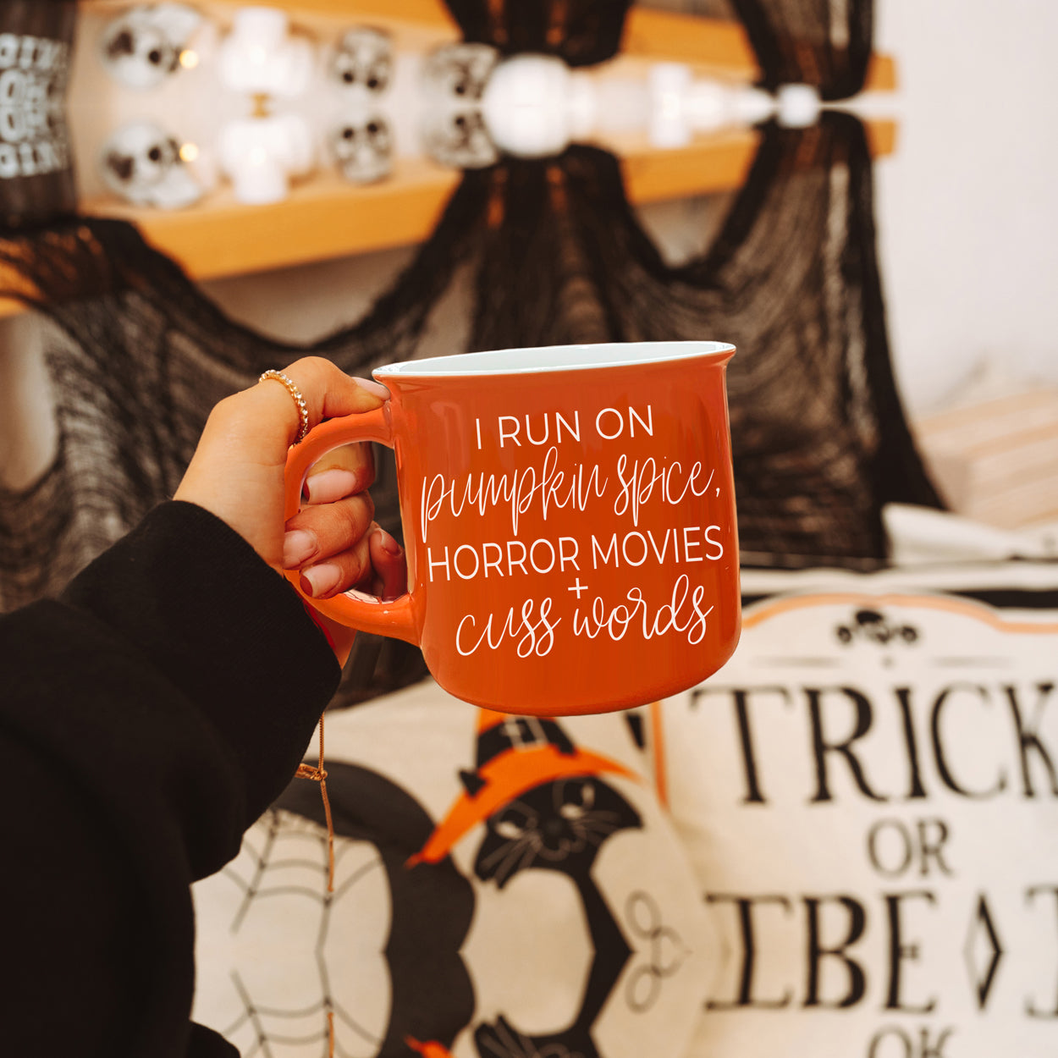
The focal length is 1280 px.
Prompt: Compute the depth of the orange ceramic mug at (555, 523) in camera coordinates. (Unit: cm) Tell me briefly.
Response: 30.6 cm.

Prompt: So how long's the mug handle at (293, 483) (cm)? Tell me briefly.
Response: Around 5.9 cm, longest side.

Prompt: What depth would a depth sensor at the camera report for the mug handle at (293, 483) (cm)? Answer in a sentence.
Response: It's 34.7 cm away.

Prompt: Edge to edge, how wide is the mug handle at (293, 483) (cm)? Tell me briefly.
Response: About 3.5 cm.

